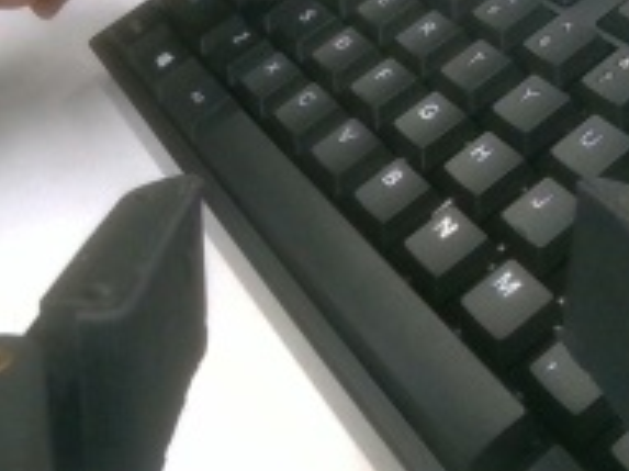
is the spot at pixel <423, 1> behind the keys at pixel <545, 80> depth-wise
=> yes
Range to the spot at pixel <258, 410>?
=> 6.5 inches
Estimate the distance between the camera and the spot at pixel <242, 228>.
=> 7.0 inches
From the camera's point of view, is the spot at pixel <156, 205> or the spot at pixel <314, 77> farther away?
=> the spot at pixel <314, 77>
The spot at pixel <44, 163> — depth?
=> 9.2 inches
